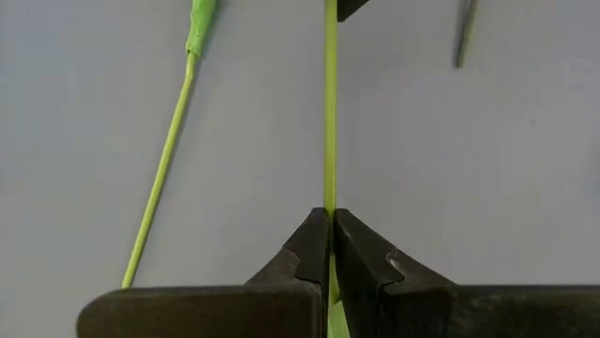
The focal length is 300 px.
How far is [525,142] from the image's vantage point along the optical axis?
0.679 feet

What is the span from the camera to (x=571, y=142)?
0.687 feet

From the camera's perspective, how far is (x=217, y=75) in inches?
7.63

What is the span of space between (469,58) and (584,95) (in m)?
0.088

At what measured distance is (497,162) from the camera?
0.204 meters

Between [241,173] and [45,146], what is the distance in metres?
0.119

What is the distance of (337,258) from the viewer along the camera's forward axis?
9.1 cm

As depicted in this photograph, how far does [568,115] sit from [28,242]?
0.359m

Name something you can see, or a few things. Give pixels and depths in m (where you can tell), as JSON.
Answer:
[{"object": "thin green stem", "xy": [329, 112]}, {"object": "loose green stem", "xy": [167, 161], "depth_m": 0.186}]

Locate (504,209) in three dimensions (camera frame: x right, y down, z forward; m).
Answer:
(0.135, 0.025, 0.202)

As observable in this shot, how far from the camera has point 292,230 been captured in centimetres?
19.1

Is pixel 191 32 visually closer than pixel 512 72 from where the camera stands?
Yes

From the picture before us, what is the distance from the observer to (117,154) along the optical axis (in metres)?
0.186

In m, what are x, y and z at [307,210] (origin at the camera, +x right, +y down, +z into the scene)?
(0.003, 0.025, 0.192)

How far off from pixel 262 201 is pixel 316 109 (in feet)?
0.224

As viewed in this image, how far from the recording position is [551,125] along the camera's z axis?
20.9 cm
